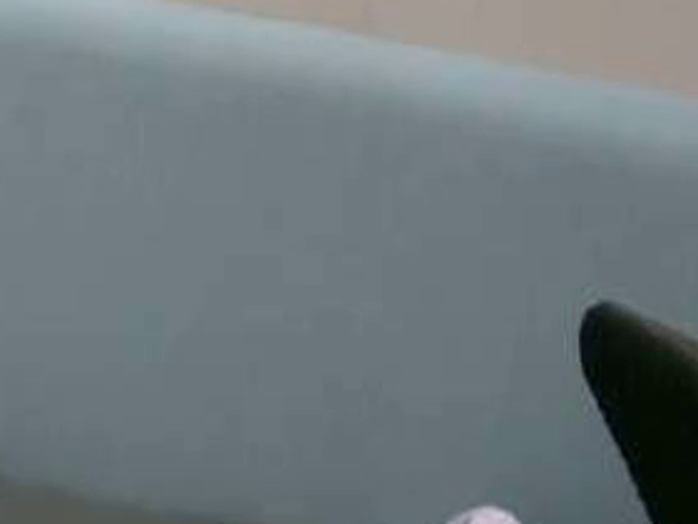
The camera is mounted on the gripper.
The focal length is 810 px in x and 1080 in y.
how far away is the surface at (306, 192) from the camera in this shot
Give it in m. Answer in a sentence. That's 0.736 metres.
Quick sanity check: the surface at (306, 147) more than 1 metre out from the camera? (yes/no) no
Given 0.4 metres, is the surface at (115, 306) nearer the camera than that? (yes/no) no
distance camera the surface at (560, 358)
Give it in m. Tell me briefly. About 0.778 metres.
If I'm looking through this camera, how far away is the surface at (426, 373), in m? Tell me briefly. About 0.779 metres from the camera.
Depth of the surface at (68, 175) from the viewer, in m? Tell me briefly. 0.709 metres, roughly.
